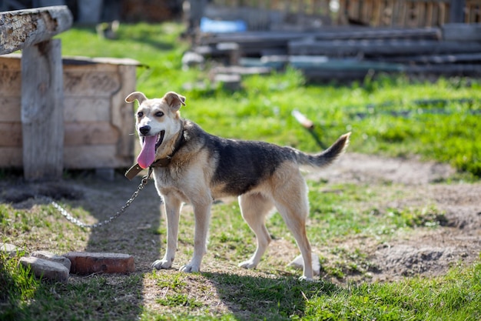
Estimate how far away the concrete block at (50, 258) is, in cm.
507.0
